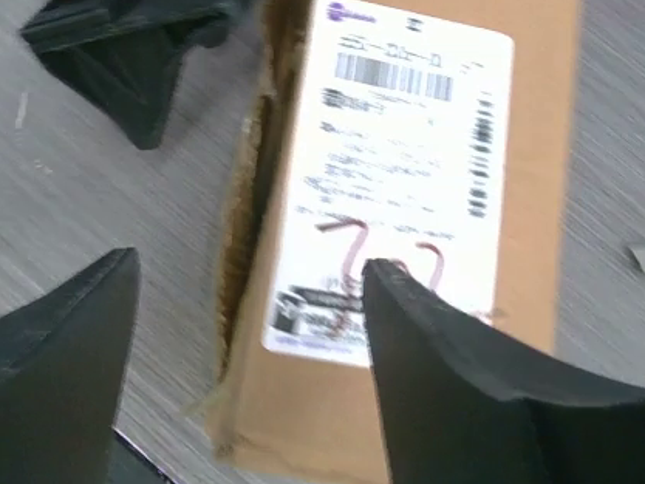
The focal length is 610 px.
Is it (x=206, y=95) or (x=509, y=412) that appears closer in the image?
(x=509, y=412)

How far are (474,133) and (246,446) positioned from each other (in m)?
0.135

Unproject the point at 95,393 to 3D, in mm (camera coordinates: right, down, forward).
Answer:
(-44, 29, 115)

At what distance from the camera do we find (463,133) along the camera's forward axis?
0.731ft

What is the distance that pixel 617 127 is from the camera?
0.426m

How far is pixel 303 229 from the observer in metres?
0.209

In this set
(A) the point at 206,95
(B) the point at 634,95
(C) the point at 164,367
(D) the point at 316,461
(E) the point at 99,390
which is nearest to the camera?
(E) the point at 99,390

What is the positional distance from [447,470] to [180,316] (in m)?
0.278

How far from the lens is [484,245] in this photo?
0.716ft

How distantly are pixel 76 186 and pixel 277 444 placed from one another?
8.61 inches

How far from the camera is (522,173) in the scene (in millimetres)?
226

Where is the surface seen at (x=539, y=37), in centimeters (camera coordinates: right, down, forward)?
(8.2, -7.8, 23.5)

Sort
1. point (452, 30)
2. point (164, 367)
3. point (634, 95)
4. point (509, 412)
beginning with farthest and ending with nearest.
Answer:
point (634, 95) → point (164, 367) → point (452, 30) → point (509, 412)

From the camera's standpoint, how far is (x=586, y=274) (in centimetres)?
40.6

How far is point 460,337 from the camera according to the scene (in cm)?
9.7

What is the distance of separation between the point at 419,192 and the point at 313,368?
2.79 inches

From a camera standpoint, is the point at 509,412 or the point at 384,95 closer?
the point at 509,412

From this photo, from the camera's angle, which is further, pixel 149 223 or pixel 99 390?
pixel 149 223

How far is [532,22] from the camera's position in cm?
23.5

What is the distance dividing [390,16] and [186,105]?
0.594ft

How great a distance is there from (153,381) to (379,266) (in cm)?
24.1

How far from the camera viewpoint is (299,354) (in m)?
0.206

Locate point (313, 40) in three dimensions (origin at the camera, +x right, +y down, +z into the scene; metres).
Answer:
(-0.003, -0.073, 0.218)
